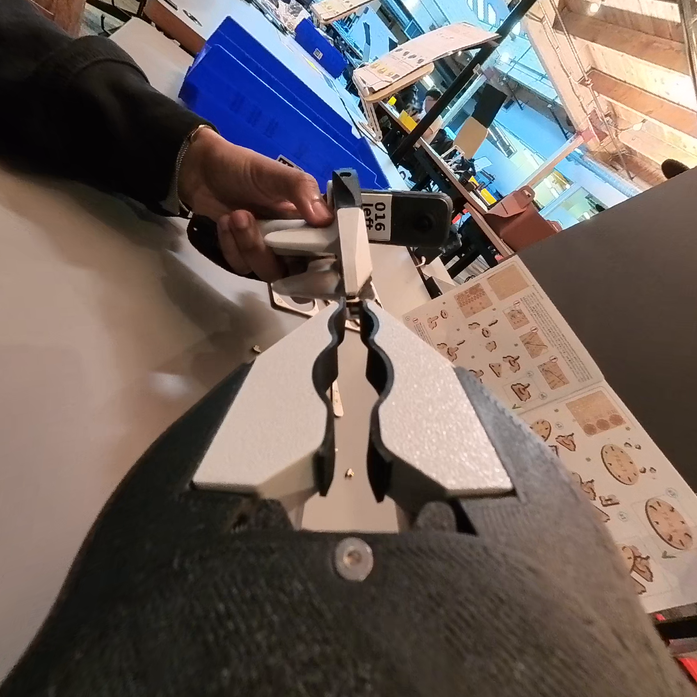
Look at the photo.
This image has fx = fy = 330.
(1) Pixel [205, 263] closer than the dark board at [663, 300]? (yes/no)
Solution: yes
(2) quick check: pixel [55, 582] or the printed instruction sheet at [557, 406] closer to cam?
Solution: Pixel [55, 582].
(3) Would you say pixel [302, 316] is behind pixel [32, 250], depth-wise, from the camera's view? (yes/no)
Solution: yes
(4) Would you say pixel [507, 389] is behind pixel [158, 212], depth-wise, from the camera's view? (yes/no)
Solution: yes
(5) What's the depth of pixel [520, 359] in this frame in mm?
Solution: Somewhere near 385 mm.
